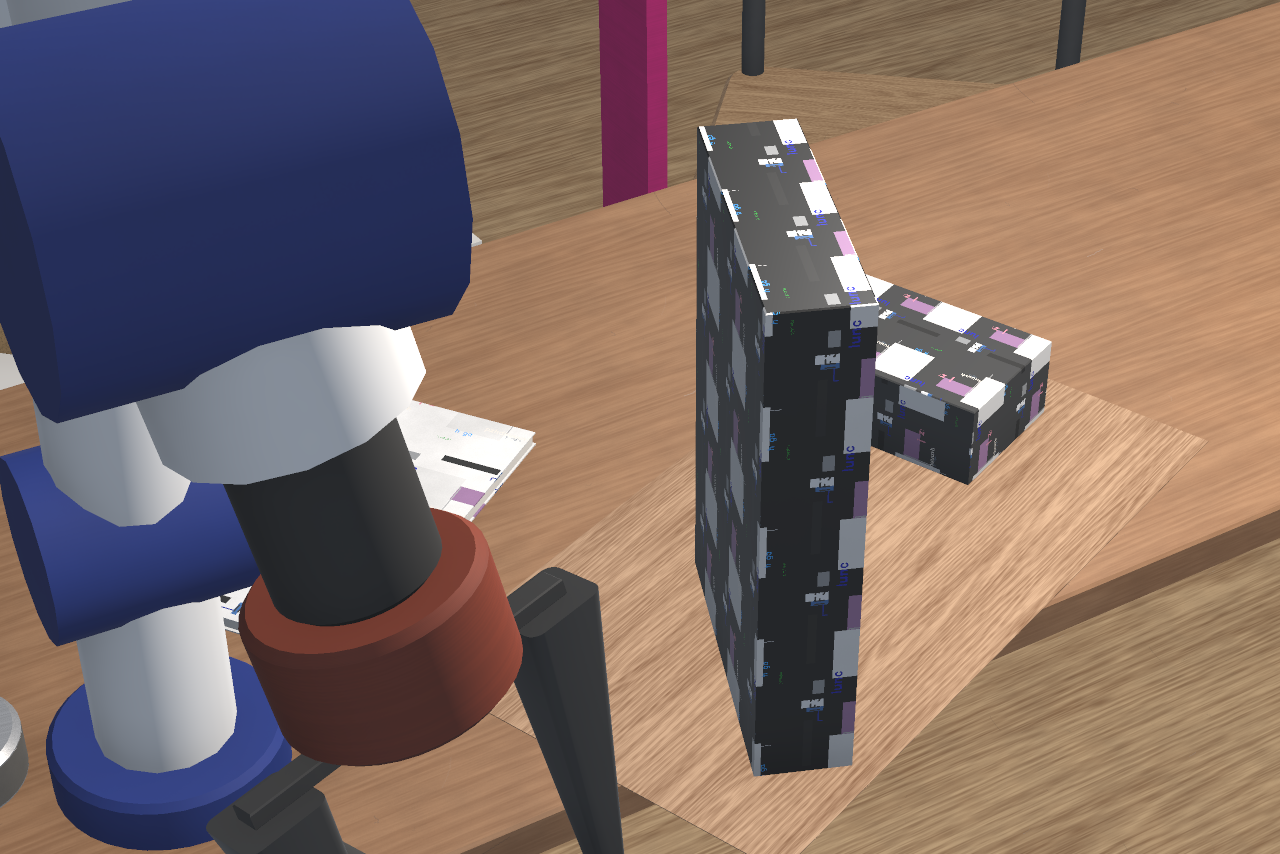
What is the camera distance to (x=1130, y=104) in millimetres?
1961

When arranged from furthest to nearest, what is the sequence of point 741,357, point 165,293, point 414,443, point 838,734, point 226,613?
1. point 414,443
2. point 226,613
3. point 838,734
4. point 741,357
5. point 165,293

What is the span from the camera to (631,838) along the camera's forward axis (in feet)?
8.13

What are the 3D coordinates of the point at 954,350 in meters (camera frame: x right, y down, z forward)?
(0.208, -0.051, 1.558)

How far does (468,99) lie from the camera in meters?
3.83

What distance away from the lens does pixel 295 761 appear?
689 millimetres

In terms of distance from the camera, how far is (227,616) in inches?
55.91

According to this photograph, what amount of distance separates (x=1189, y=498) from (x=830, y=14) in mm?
2666

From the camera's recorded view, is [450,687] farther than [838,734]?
No

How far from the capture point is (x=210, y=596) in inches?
48.34

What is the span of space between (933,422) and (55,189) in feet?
3.36

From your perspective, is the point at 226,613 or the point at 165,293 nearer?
the point at 165,293

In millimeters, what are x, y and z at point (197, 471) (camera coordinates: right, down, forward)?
(-118, 12, 628)

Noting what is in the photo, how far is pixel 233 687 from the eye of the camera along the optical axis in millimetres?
1331

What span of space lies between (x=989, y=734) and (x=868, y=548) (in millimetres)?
1176

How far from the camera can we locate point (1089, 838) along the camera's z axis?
247.2cm

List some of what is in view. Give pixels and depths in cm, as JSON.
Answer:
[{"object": "box", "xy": [781, 441], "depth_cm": 118.4}]

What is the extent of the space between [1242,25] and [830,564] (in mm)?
1040
